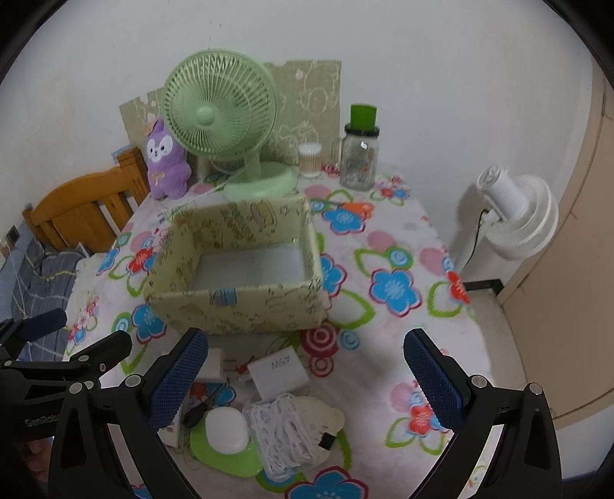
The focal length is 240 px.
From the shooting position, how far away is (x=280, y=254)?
1.203ft

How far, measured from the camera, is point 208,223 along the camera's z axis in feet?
1.076

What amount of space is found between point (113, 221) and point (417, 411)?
103.3cm

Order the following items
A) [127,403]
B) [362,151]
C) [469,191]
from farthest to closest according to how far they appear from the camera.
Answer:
[469,191] → [362,151] → [127,403]

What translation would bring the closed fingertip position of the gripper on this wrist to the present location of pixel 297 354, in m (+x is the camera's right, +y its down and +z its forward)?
(-0.010, 0.074, 0.141)

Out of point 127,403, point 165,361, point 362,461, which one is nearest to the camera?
point 127,403

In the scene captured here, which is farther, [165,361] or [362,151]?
[362,151]

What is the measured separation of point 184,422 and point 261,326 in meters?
0.154

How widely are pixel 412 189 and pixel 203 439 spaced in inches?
30.21

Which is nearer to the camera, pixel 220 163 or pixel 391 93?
pixel 391 93

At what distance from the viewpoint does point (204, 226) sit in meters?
0.330

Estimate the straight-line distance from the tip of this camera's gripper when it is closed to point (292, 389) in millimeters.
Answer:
141

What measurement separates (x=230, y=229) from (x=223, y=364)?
191mm

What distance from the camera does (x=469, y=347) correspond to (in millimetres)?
252

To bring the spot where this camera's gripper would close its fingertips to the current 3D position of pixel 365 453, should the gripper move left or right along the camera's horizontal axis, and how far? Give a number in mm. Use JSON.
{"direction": "right", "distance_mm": 63}

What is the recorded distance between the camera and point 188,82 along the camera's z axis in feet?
0.821

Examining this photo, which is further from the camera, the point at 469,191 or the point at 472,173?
the point at 469,191

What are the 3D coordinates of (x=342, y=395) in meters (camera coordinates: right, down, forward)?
(0.041, 0.149, 0.234)

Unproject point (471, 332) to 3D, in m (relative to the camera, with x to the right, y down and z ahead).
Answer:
(0.237, 0.100, 0.266)

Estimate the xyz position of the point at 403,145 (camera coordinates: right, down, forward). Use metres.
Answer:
(0.269, -0.321, 0.547)

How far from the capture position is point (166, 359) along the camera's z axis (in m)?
0.078

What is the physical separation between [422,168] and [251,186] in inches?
19.16

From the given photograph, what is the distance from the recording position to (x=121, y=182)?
533 millimetres

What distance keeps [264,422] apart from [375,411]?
4.75 inches

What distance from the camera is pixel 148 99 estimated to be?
401 mm

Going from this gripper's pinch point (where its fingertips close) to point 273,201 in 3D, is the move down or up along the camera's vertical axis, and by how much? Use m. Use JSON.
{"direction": "up", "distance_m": 0.121}

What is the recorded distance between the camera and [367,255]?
0.370 m
